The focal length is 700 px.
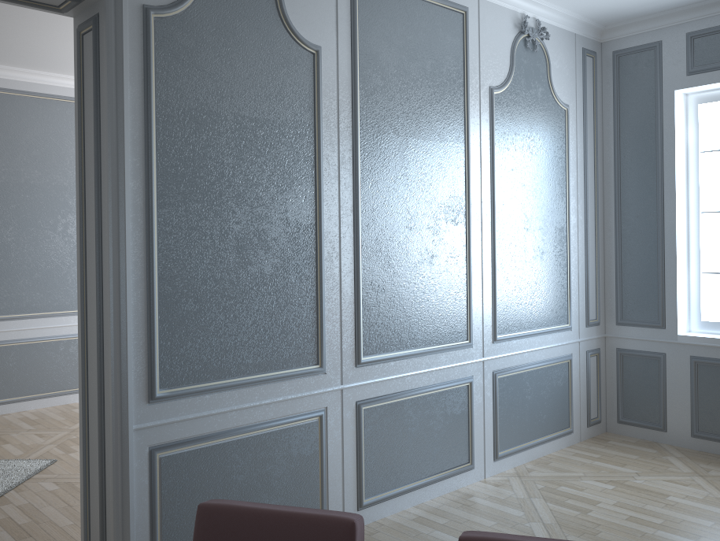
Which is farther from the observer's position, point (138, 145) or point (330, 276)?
point (330, 276)

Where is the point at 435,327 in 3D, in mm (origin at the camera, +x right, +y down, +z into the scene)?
(390, 291, 3596)

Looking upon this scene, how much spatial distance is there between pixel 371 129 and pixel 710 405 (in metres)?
2.75

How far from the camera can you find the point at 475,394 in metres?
3.82

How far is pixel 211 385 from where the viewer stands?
107 inches

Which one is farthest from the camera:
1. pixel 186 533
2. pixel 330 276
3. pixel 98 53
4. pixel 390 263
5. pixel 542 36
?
pixel 542 36

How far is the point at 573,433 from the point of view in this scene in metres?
4.50

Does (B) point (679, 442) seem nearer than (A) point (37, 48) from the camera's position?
Yes

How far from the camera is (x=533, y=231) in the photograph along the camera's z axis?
417 centimetres

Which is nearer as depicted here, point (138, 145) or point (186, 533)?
point (138, 145)

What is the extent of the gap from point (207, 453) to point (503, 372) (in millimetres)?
1873

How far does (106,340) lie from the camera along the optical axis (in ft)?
8.22

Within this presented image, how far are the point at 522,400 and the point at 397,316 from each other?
118 cm

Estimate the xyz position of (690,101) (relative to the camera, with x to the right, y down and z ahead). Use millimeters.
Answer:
(2132, -1085, 4417)

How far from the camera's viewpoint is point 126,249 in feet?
8.14

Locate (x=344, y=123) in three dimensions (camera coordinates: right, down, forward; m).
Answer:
(-0.07, -0.67, 3.16)

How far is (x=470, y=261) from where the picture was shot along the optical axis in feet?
12.3

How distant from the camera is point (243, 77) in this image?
2797 mm

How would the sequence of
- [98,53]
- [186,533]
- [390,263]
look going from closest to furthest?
[98,53] < [186,533] < [390,263]

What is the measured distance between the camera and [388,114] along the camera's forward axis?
334cm

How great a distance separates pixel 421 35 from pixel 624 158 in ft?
6.18

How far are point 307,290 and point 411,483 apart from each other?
1171mm

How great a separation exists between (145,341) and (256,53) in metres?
1.23
